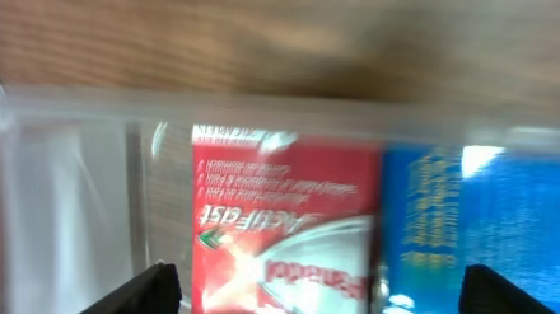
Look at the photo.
Estimate how far the spot at pixel (x=491, y=51) lies from the spot at pixel (x=10, y=248) in the physical scene. Use cm. Answer in a sentence.
The direct distance between the spot at pixel (x=10, y=248) and the spot at pixel (x=491, y=51) works out to 27.1 cm.
Say the depth of the spot at pixel (x=424, y=301). Use cm. Answer in a sentence.
The spot at pixel (x=424, y=301) lies at roughly 14.3 cm from the camera.
Along the viewing direction, how far away is the spot at pixel (x=491, y=51) in cm? Answer in a sentence.
From the viewpoint of this photo, the spot at pixel (x=491, y=51) is 15.2 cm away.
